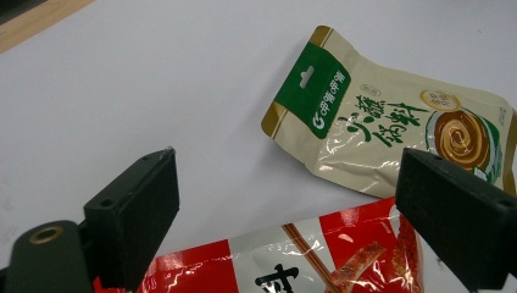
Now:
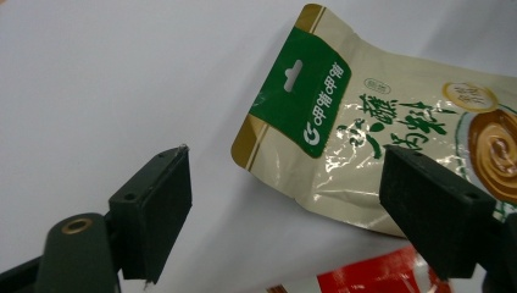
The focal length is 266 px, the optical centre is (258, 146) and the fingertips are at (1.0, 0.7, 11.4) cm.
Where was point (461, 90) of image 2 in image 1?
[434, 96]
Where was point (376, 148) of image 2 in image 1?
[366, 134]
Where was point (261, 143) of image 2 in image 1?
[282, 122]
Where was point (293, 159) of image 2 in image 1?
[304, 136]
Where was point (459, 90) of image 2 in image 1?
[432, 96]
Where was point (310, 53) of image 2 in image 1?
[320, 61]
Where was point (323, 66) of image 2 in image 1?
[329, 72]
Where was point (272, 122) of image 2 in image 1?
[290, 108]
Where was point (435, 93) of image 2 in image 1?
[414, 97]
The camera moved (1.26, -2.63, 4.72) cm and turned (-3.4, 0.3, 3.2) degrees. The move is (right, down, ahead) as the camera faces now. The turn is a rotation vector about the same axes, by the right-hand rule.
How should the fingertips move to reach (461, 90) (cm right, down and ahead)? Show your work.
In image 1: (434, 96)
Lens distortion: small
Corrected for the turn = (434, 96) rotated by (3.4, -0.3, -3.2) degrees = (431, 70)
Disparity in x = 431 - 461 = -30 px
Pixels from centre = 431 - 258 = 173 px
Depth = (focal length * move right - pixels from centre * move ahead) / disparity = (266 * 1.26 - 173 * 4.72) / (-30) = (335.16 - 816.56) / (-30) = -481.4 / (-30) = 16.0 cm
Right of the camera = (x - centre x) * depth / focal length = (461 - 258) * 16.0 / 266 = 12.2 cm
Down from the camera = (y - centre y) * depth / focal length = (90 - 146) * 16.0 / 266 = -3.4 cm
Offset = (right, down, depth) - fingertips = (12.2, -3.4, 16.0) - (1.0, 0.7, 11.4) = (11.2, -4.1, 4.6) cm
Would the fingertips close on that exact spot? no
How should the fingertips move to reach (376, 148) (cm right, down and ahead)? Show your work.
In image 1: (366, 134)
Lens distortion: small
Corrected for the turn = (366, 134) rotated by (3.4, -0.3, -3.2) degrees = (364, 112)
Disparity in y = 112 - 148 = -36 px
Pixels from centre = 112 - 146 = -34 px
Depth = (focal length * move down - pixels from centre * move ahead) / disparity = (266 * (-2.63) - (-34) * 4.72) / (-36) = (-699.58 - (-160.48)) / (-36) = -539.1 / (-36) = 15.0 cm
Right of the camera = (x - centre x) * depth / focal length = (376 - 258) * 15.0 / 266 = 6.7 cm
Down from the camera = (y - centre y) * depth / focal length = (148 - 146) * 15.0 / 266 = 0.1 cm
Offset = (right, down, depth) - fingertips = (6.7, 0.1, 15.0) - (1.0, 0.7, 11.4) = (5.7, -0.6, 3.6) cm
Would the fingertips close on that exact spot? no
